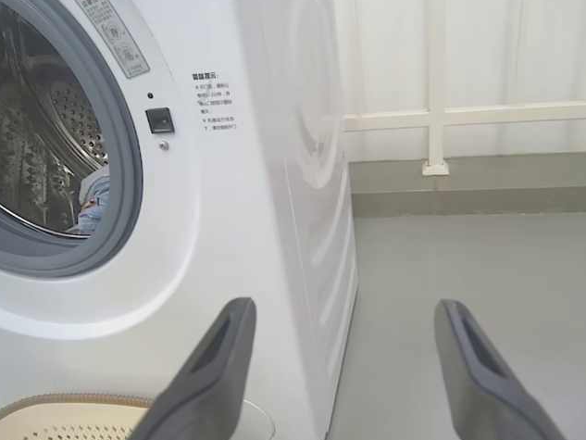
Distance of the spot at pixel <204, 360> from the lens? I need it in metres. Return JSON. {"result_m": 0.088}
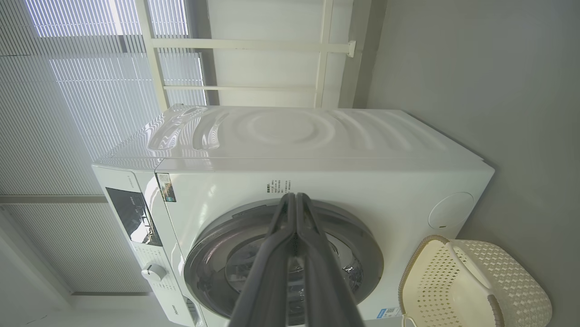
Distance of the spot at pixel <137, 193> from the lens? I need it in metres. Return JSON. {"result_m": 0.434}
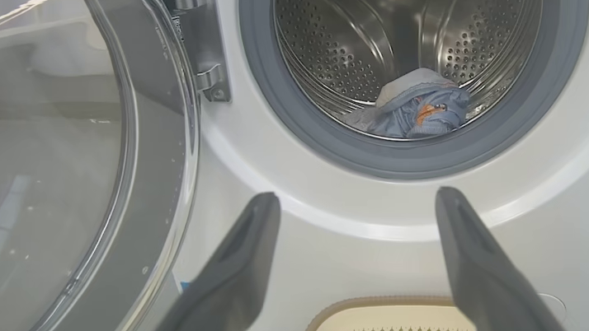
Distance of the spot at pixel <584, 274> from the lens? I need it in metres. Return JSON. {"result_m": 0.457}
